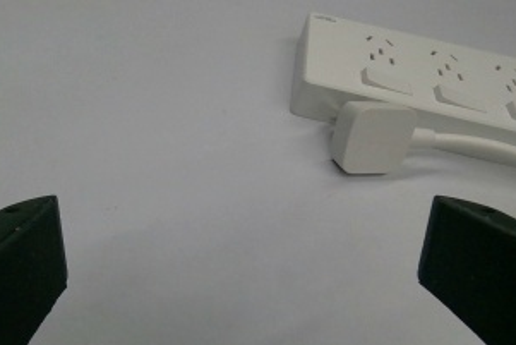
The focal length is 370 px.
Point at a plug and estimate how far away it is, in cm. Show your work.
Position in the image: (376, 124)
Edges: (334, 129), (407, 147)
Size in the image = √((407 - 334)² + (147 - 129)²) = 75 px
Actual size ≈ 3.9 cm
Distance from the camera = focal length · actual size / size in the image = 370 · 3.9 / 75 = 19.2 cm
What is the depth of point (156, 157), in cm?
19.3
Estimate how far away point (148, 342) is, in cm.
13.9
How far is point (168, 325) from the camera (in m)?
0.143
